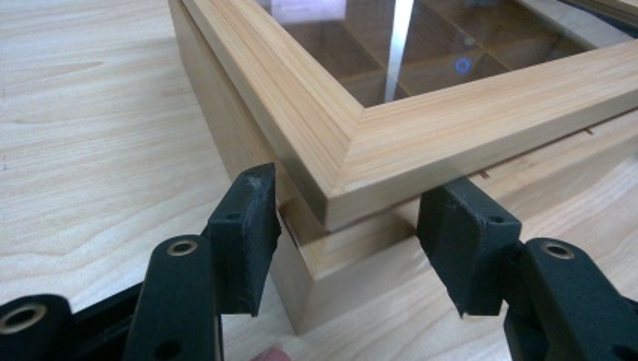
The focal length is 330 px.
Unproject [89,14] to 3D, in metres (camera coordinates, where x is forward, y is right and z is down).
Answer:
(0.292, -0.207, -0.151)

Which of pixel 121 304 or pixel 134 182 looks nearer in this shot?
pixel 121 304

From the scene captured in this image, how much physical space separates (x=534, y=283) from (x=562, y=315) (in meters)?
0.011

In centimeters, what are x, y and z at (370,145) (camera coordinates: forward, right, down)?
(8.3, 1.3, -0.9)

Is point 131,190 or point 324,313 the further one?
point 131,190

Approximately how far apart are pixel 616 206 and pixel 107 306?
0.291 metres

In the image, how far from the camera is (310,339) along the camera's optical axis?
0.152 meters

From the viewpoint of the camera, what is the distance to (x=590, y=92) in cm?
11.0

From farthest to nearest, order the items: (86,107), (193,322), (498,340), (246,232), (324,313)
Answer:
(86,107)
(498,340)
(324,313)
(246,232)
(193,322)

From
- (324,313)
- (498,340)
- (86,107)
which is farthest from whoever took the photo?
(86,107)

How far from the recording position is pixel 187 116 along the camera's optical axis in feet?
0.756

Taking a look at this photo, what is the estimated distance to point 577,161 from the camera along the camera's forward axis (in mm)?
130

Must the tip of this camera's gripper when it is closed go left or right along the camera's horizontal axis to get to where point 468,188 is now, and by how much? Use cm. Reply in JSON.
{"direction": "right", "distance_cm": 3.1}

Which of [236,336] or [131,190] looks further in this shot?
[131,190]

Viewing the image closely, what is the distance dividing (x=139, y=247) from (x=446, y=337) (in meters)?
0.163

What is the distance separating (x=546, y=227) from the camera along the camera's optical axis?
20.4 centimetres

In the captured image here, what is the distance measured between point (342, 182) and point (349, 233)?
0.075ft

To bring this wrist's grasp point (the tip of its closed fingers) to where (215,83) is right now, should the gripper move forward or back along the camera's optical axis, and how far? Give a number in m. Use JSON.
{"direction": "forward", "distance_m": 0.047}

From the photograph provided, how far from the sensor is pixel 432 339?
0.158 m

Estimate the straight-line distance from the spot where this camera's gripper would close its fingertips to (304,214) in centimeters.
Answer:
2.5

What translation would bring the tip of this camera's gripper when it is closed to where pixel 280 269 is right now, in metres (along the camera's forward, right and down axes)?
(0.014, -0.025, 0.028)

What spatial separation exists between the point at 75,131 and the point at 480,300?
24.6cm

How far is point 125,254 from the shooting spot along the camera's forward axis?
0.167 m

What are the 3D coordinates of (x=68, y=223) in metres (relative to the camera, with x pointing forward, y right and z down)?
(0.174, -0.135, 0.023)

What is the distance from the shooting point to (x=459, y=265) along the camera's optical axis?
0.264 ft

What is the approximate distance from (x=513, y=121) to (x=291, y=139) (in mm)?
65

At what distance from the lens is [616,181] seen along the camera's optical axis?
9.25 inches
